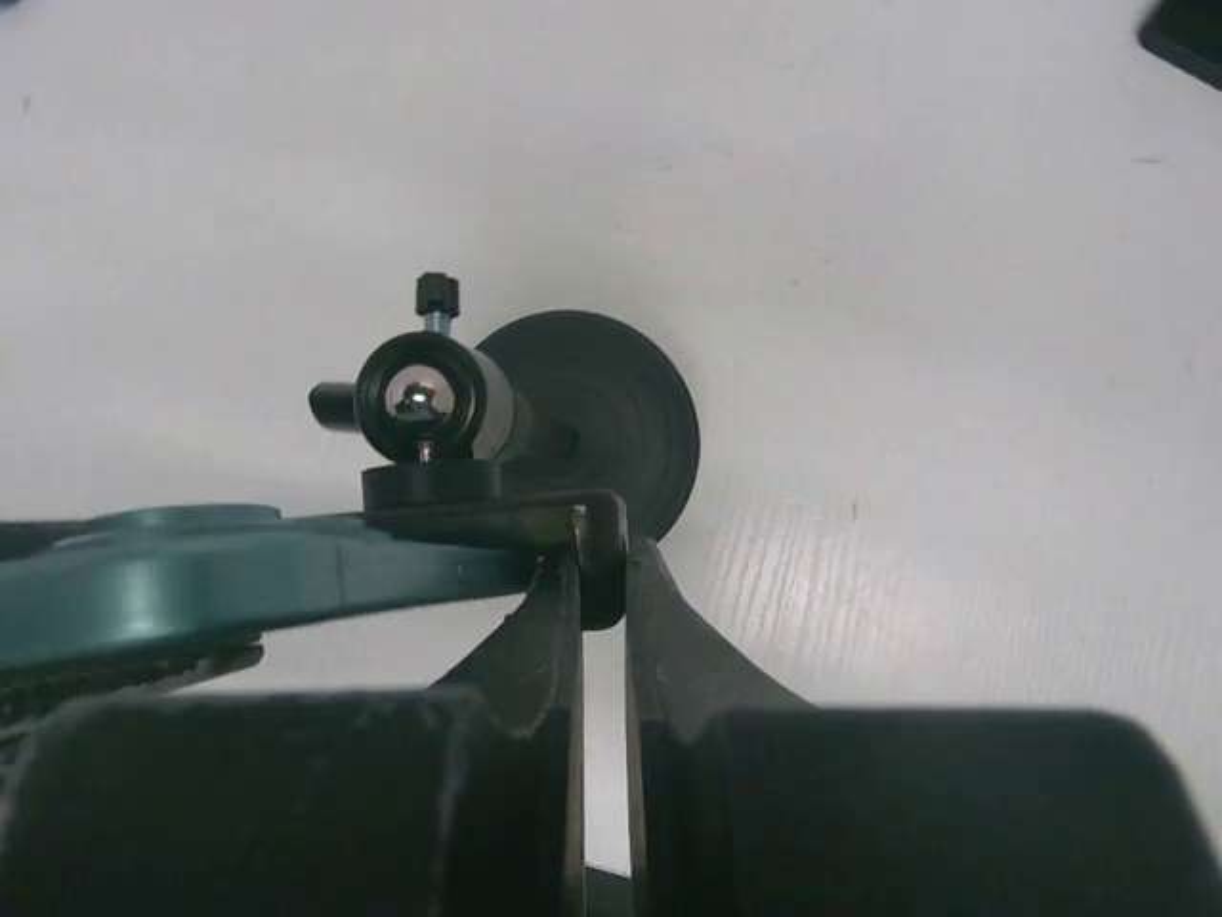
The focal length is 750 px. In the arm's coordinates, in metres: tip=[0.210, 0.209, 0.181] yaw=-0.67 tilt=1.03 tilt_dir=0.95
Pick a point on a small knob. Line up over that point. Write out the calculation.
Small knob: pixel (438, 295)
Going straight down, the gripper lands at: (645, 569)
Error right in the picture ≈ -0.038 m
Error up in the picture ≈ 0.058 m
Picture right, in the arm's axes = (cos(yaw), sin(yaw)) = (cos(-0.67), sin(-0.67)) = (0.784, -0.621)
Picture up, in the arm's axes = (-sin(yaw), cos(yaw)) = (0.621, 0.784)
Move = error right * picture right + error up * picture up = -0.038 * (0.784, -0.621) + 0.058 * (0.621, 0.784) = (0.006, 0.069) m
New position = tip + move = (0.210, 0.209) + (0.006, 0.069) = (0.216, 0.278) m
Length of the move = sqrt(0.006^2 + 0.069^2) = 0.069 m
Already lined up (within 0.02 m)? 0.069 >= 0.02, so no
